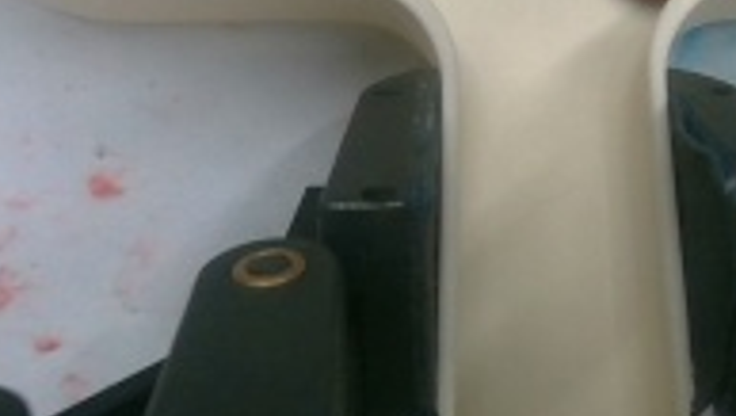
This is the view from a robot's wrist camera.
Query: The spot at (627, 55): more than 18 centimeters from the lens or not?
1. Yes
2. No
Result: 2
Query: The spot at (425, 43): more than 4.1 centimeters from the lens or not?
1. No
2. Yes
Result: 2
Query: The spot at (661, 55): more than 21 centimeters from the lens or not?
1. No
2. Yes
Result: 1
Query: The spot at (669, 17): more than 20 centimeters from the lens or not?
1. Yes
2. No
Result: 2
